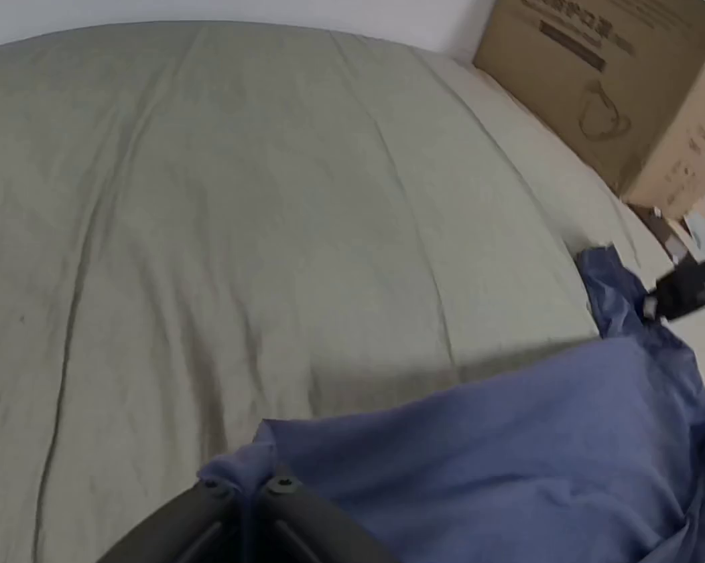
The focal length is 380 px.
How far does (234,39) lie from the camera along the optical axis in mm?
590

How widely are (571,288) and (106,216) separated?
45.9 centimetres

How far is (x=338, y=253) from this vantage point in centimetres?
29.6

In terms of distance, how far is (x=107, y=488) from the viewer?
0.466 feet

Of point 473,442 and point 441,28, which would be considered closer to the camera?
point 473,442

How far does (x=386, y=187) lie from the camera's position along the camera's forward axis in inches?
14.91

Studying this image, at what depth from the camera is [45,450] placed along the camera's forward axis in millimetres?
138

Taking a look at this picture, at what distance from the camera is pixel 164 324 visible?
0.689 feet

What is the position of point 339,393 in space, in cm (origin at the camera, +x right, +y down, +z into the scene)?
(-0.6, 6.7, 22.3)

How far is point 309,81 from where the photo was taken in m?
0.515

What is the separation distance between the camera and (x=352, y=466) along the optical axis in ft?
0.538

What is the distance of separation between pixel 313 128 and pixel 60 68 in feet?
1.341

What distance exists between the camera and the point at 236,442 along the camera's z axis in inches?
7.19

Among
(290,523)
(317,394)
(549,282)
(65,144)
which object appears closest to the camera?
(290,523)

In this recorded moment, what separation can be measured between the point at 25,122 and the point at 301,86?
14.38 inches

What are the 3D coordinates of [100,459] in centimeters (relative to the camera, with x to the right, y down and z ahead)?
(-12.4, 9.3, 14.9)

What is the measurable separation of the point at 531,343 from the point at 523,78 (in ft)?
2.862

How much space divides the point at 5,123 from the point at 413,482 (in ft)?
1.732

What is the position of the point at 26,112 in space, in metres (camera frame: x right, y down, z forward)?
(-0.370, -0.219, 0.310)

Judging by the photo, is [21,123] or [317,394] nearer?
[317,394]

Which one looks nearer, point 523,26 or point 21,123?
point 21,123

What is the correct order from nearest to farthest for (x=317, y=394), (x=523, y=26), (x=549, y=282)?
(x=317, y=394) < (x=549, y=282) < (x=523, y=26)

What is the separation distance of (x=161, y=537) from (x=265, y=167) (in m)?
0.327
